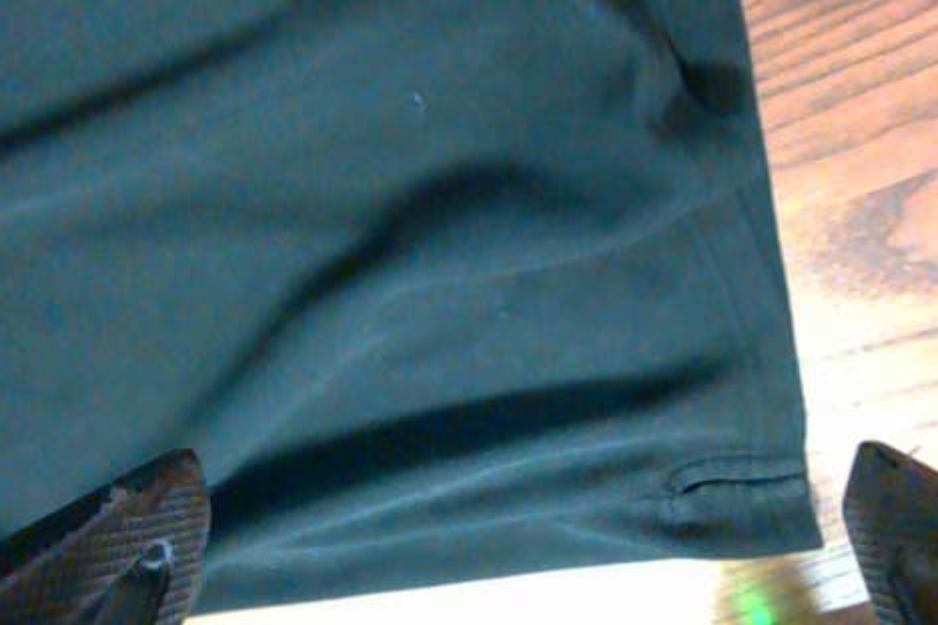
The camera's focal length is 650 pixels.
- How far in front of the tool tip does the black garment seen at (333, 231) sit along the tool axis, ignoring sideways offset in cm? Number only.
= 13
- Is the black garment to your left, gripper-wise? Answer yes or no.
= yes
